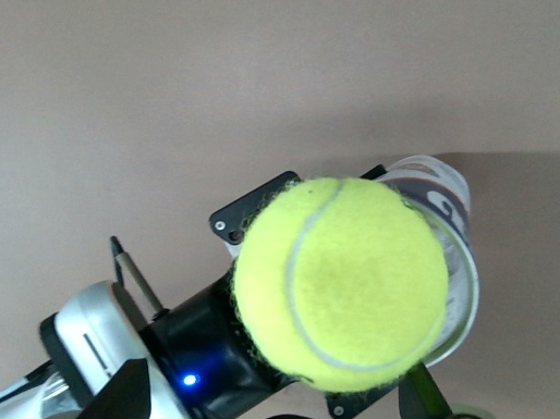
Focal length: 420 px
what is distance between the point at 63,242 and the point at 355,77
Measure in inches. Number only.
22.4
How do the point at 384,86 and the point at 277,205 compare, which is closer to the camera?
point at 277,205
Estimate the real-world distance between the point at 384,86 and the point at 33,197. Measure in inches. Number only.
24.8
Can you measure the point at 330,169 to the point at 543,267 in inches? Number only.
7.5
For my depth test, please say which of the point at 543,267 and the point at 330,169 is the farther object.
point at 330,169
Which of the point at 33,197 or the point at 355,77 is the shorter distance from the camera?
point at 355,77
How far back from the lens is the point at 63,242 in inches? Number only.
27.6
